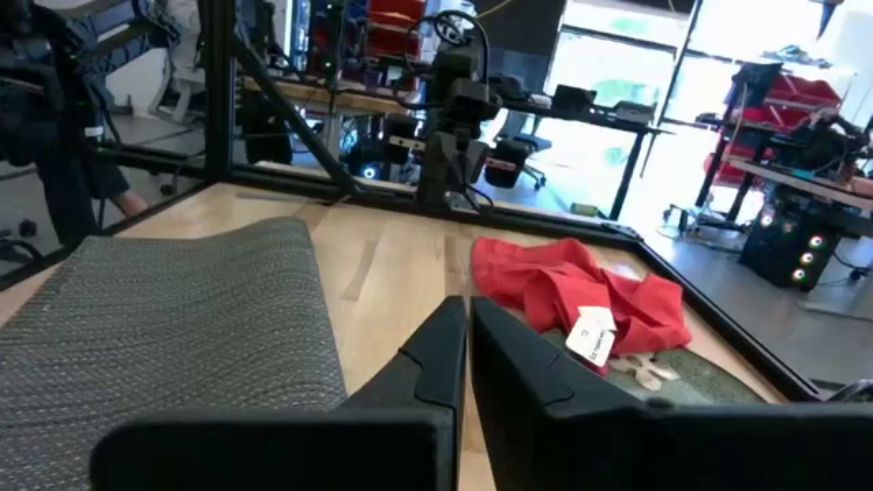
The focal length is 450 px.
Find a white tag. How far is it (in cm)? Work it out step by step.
Location: (592, 336)
Opposite edges: (576, 322), (612, 343)
Size in the image = sqrt((612 - 576)^2 + (343 - 322)^2) = 42 px
True size ≈ 3.7 cm
Depth = focal length * true size / size in the image = 450 * 3.7 / 42 = 39.6 cm
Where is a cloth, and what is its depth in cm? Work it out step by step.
Location: (547, 280)
Opposite edges: (472, 261), (683, 323)
Size in the image = sqrt((683 - 472)^2 + (323 - 261)^2) = 220 px
True size ≈ 24.9 cm
Depth = focal length * true size / size in the image = 450 * 24.9 / 220 = 50.9 cm
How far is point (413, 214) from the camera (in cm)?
75.5
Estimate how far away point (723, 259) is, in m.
3.514
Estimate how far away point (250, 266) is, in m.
0.454
